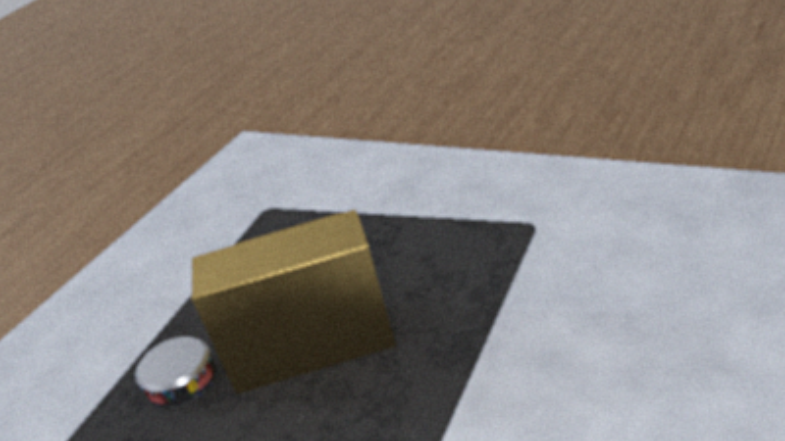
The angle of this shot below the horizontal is 33 deg.
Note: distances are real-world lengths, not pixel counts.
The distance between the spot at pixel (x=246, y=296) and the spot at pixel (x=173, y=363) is 14.7 centimeters.
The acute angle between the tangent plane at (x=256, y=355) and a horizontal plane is 90 deg.
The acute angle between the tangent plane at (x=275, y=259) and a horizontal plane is 0 deg.
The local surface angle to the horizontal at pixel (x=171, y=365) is 0 deg.
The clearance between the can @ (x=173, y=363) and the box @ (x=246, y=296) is 2.0 centimeters.
